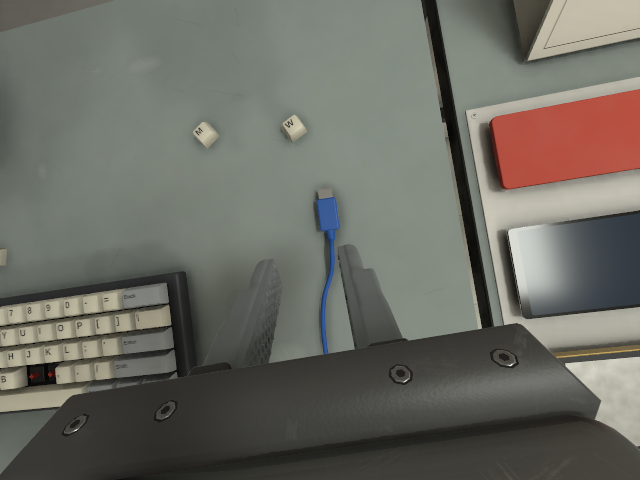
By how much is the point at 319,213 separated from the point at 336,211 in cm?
1.5

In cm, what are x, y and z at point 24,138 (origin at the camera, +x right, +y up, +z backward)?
(-30.9, 10.6, -27.9)

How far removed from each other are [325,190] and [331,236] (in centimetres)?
4.0

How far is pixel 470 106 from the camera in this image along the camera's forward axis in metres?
0.228

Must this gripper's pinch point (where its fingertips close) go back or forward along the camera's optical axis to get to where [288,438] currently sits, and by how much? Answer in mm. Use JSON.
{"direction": "back", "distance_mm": 104}

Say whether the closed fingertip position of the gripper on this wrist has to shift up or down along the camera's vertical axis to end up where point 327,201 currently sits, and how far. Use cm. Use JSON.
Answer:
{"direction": "up", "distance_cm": 4.9}

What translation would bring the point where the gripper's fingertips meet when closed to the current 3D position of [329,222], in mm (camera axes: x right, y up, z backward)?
(14, 31, -76)

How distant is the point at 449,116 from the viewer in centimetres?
24.0

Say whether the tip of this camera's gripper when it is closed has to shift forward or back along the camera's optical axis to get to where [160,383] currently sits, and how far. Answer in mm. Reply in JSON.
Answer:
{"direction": "back", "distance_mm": 87}

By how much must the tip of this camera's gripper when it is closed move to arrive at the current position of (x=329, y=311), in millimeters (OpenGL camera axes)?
(15, -47, -84)

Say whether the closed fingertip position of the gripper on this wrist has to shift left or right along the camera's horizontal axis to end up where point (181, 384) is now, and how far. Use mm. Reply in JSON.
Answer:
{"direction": "left", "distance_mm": 27}

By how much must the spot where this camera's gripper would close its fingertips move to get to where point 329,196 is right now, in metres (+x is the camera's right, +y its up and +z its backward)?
(0.014, 0.053, -0.080)

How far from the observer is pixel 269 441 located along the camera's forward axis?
0.048m

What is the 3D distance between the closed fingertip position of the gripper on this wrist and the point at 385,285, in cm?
10.3

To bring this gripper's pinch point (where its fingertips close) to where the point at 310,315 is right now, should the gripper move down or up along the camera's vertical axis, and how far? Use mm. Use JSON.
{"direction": "down", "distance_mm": 52}

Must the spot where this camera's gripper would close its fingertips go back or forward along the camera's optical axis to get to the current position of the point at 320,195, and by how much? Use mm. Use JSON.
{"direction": "forward", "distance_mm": 81}

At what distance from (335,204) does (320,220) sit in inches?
0.74

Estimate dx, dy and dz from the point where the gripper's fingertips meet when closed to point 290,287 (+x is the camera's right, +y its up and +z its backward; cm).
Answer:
(-2.0, -2.7, -8.9)

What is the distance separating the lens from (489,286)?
0.221 m

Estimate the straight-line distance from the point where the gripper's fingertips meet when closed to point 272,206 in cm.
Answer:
11.1
